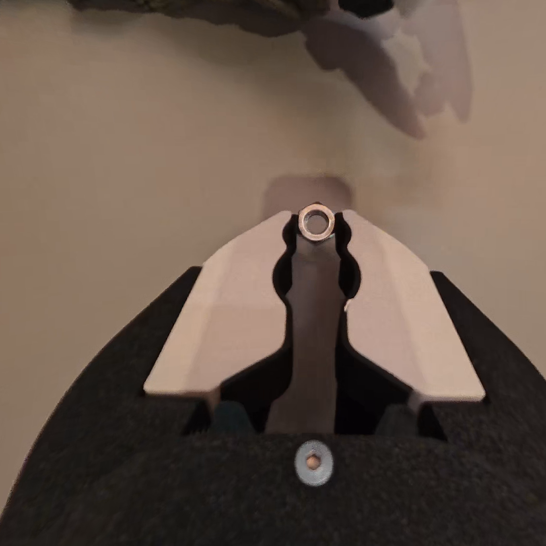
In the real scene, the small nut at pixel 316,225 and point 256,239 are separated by 1.9 in, point to point.
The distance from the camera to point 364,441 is 2.1 in.
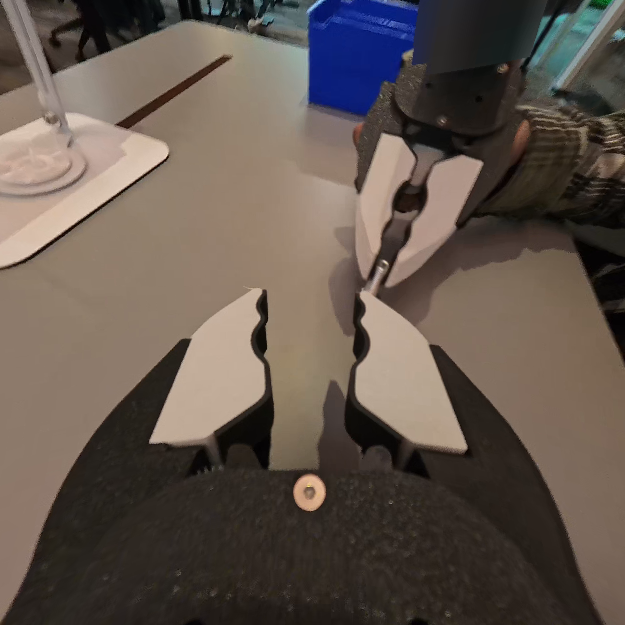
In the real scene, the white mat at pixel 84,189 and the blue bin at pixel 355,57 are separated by 15.6 in, point to point.
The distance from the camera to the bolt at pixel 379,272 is 6.9 in.
